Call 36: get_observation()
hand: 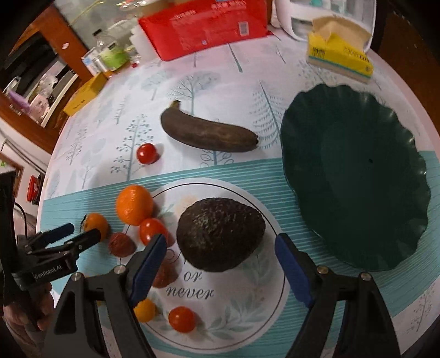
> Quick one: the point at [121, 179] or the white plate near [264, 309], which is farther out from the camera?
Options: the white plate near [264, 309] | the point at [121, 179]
the point at [121, 179]
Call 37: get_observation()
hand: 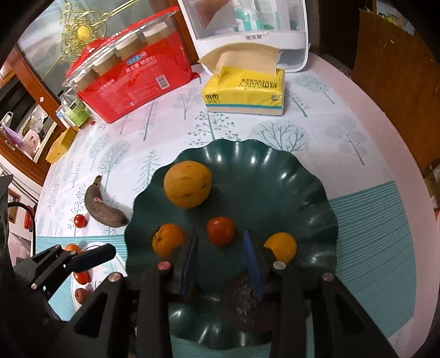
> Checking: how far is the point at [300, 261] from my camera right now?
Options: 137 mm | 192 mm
137 mm
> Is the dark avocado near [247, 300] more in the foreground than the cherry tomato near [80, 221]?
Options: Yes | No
Yes
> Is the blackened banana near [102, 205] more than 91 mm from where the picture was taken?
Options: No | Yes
Yes
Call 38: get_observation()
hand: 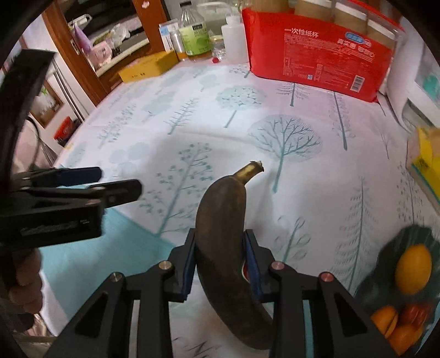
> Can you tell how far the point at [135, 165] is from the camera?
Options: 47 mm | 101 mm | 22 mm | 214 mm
214 mm
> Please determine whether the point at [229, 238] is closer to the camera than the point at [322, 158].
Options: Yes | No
Yes
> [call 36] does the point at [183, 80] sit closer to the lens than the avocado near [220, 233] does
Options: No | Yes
No
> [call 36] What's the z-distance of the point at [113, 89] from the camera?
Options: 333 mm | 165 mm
333 mm
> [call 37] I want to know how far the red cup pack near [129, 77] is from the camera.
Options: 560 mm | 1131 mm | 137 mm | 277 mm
277 mm
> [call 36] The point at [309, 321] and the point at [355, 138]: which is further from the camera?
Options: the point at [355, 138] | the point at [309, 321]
the point at [355, 138]
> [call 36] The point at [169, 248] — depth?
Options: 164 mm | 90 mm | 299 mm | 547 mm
164 mm
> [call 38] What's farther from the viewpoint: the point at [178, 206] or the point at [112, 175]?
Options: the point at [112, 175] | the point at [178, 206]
the point at [112, 175]
